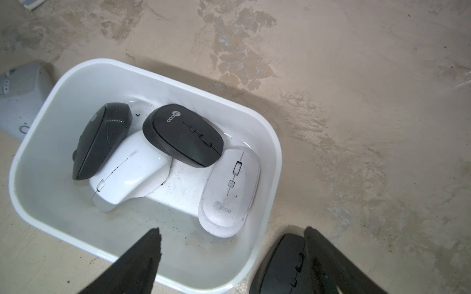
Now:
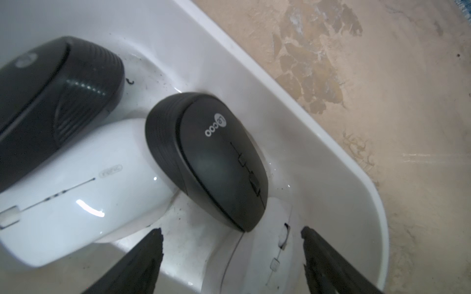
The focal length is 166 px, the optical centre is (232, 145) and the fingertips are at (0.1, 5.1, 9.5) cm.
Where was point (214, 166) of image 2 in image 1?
[176, 136]
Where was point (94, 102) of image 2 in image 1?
[119, 125]
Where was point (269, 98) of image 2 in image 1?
[195, 96]
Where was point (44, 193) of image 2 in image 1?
[110, 170]
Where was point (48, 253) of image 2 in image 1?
[118, 197]
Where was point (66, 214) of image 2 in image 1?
[120, 177]
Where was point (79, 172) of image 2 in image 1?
[121, 157]
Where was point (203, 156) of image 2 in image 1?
[168, 132]
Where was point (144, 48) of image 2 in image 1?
[138, 95]
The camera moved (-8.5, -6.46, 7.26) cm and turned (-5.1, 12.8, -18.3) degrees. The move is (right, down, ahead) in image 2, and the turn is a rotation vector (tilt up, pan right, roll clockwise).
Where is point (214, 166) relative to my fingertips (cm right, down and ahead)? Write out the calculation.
Match in image 1: (176, 136)
Lens distortion: small
With the camera's turn undone = (176, 136) rotated by (5.1, -12.8, 18.3) degrees = (139, 94)
Parallax in x = 139 - 214 = -75 px
Pixels from centre = 139 - 232 = -93 px
Depth = (focal length * move right - pixels from centre * move ahead) / parallax = (166 * (-8.5) - (-93) * 7.26) / (-75) = (-1411 - (-675.18)) / (-75) = -735.82 / (-75) = 9.8 cm
Right of the camera = (x - centre x) * depth / focal length = (214 - 232) * 9.8 / 166 = -1.1 cm
Down from the camera = (y - centre y) * depth / focal length = (166 - 145) * 9.8 / 166 = 1.2 cm
Offset = (right, down, depth) - fingertips = (-1.1, 1.2, 9.8) - (0.1, 5.1, 9.5) = (-1.2, -3.9, 0.3) cm
Is that point where the fingertips would close? no
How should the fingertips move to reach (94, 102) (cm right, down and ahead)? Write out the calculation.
Match in image 1: (119, 125)
Lens distortion: small
With the camera's turn undone = (119, 125) rotated by (5.1, -12.8, 18.3) degrees = (69, 54)
Parallax in y = 54 - 102 = -48 px
Pixels from centre = 54 - 145 = -91 px
Depth = (focal length * move down - pixels from centre * move ahead) / parallax = (166 * (-6.46) - (-91) * 7.26) / (-48) = (-1072.36 - (-660.66)) / (-48) = -411.7 / (-48) = 8.6 cm
Right of the camera = (x - centre x) * depth / focal length = (94 - 232) * 8.6 / 166 = -7.1 cm
Down from the camera = (y - centre y) * depth / focal length = (102 - 145) * 8.6 / 166 = -2.2 cm
Offset = (right, down, depth) - fingertips = (-7.1, -2.2, 8.6) - (0.1, 5.1, 9.5) = (-7.2, -7.3, -0.9) cm
Is that point where the fingertips would close? no
